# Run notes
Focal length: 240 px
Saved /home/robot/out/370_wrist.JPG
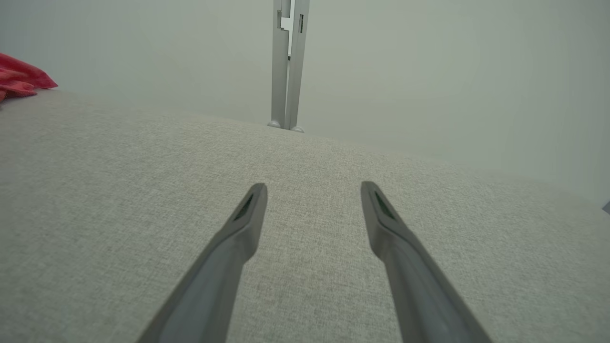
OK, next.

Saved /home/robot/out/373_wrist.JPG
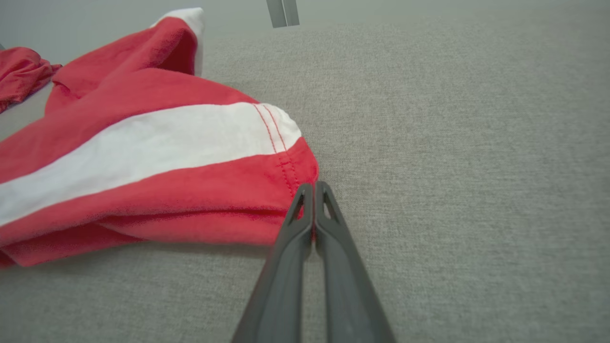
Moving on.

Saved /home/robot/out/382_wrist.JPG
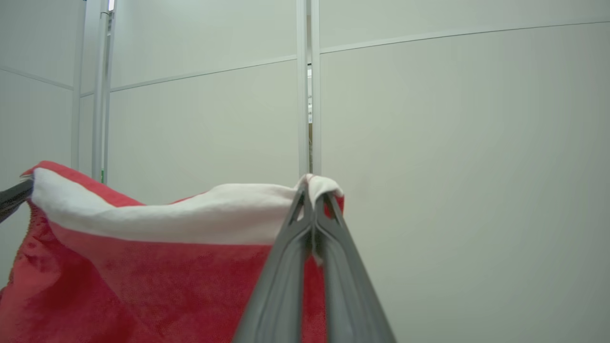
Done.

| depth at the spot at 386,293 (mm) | 744 |
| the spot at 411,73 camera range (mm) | 775 |
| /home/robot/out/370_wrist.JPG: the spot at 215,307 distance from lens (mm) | 61 |
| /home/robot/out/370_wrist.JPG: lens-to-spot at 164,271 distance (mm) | 140 |
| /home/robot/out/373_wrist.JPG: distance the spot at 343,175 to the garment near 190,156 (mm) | 84 |
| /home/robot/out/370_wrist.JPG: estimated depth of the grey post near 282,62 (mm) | 581 |
